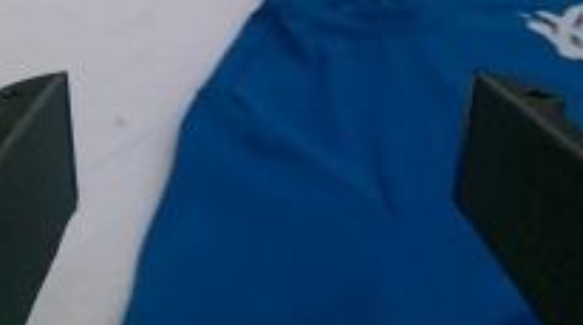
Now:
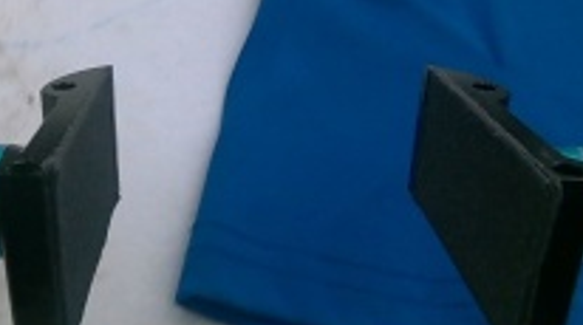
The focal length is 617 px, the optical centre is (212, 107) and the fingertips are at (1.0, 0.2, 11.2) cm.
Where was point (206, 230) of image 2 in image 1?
out of view
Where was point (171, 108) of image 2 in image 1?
[85, 281]
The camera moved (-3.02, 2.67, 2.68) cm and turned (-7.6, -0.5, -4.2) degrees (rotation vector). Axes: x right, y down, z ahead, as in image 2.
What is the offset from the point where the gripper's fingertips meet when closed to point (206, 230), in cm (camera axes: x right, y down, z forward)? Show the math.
Same point in image 1: out of view, so can't triangulate
Estimated depth ≈ 15.3 cm
Right of the camera = (x - centre x) × depth / focal length = (206 - 212) × 15.3 / 617 = -0.1 cm
Down from the camera = (y - centre y) × depth / focal length = (230 - 107) × 15.3 / 617 = 3.1 cm
Offset = (right, down, depth) - fingertips = (-0.1, 3.1, 15.3) - (1.0, 0.2, 11.2) = (-1.1, 2.9, 4.1) cm
Is that point where the fingertips would close? no
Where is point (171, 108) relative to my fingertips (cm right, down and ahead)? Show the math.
Same point in image 1: (85, 281)
Lens distortion: small
Corrected for the turn = (85, 281) rotated by (7.6, 0.5, 4.2) degrees = (85, 186)
Parallax in x = 85 - 171 = -86 px
Pixels from centre = 85 - 212 = -127 px
Depth = (focal length × move right - pixels from centre × move ahead) / parallax = (617 × (-3.02) - (-127) × 2.68) / (-86) = (-1863.34 - (-340.36)) / (-86) = -1522.98 / (-86) = 17.7 cm
Right of the camera = (x - centre x) × depth / focal length = (171 - 212) × 17.7 / 617 = -1.2 cm
Down from the camera = (y - centre y) × depth / focal length = (108 - 107) × 17.7 / 617 = 0.0 cm
Offset = (right, down, depth) - fingertips = (-1.2, 0.0, 17.7) - (1.0, 0.2, 11.2) = (-2.2, -0.2, 6.5) cm
Is that point where the fingertips would close? no
